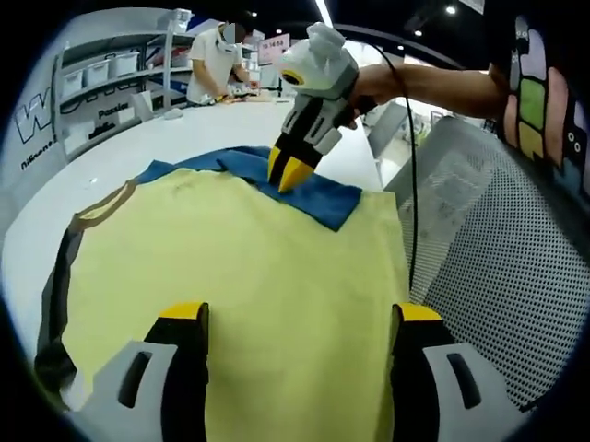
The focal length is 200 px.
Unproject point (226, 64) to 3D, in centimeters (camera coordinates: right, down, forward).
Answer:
(-61.2, -131.1, 116.4)

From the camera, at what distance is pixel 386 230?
202 mm

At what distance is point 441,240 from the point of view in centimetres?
16.6

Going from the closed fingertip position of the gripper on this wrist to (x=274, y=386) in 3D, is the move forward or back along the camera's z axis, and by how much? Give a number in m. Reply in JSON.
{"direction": "back", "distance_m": 0.041}

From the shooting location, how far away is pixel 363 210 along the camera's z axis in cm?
22.8

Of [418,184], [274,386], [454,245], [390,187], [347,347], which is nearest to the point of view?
[274,386]

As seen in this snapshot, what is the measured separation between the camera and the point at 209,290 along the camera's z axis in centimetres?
12.8

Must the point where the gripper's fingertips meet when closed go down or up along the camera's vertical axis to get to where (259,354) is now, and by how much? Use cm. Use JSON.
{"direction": "down", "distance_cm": 3.2}

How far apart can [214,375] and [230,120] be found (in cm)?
71.8

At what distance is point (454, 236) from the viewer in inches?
6.01

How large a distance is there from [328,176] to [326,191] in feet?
0.182

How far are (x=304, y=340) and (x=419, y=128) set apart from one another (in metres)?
4.712

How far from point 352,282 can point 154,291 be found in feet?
0.525

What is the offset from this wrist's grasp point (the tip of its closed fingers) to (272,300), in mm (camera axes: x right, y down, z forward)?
(-16, 6, 6)

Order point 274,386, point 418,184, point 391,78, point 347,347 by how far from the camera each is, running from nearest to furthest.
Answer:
point 274,386
point 347,347
point 391,78
point 418,184

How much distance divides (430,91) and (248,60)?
15.389 feet

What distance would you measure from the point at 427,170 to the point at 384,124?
965 millimetres

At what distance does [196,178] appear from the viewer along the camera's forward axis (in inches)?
10.01

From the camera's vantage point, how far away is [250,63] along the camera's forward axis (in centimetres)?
320.3

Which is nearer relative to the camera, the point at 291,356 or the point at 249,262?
the point at 291,356

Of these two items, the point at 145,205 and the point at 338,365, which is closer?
the point at 338,365

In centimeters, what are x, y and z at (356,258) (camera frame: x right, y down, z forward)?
(5.2, 3.4, 17.0)

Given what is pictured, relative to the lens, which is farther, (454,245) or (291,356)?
(454,245)

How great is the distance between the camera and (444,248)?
0.157 metres

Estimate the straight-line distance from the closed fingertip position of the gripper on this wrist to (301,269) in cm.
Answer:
3.3

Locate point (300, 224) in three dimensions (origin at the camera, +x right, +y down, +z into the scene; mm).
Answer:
(1, 3, 199)

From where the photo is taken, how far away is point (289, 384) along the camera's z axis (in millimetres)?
85
